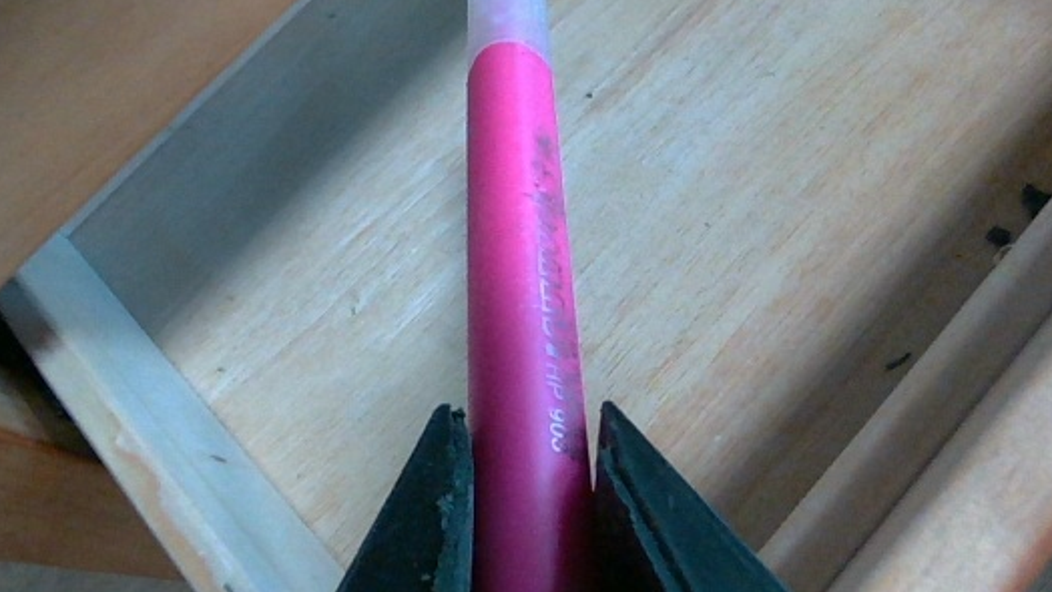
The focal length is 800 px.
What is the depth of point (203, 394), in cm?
26.7
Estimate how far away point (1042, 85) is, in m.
0.236
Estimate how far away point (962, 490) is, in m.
0.108
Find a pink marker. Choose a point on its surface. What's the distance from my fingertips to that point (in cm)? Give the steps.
Where the fingertips would meet: pixel (511, 453), depth ~ 10.2 cm
Pink marker: pixel (533, 568), depth ~ 8.6 cm
Forward = object depth - fingertip depth = 8.6 - 10.2 = -1.6 cm
Right of the fingertips ~ 0.1 cm
Down from the fingertips ~ 0.9 cm
Straight-line distance = sqrt(forward**2 + right**2 + down**2) = sqrt((-1.6)**2 + 0.1**2 + 0.9**2) = 1.8 cm
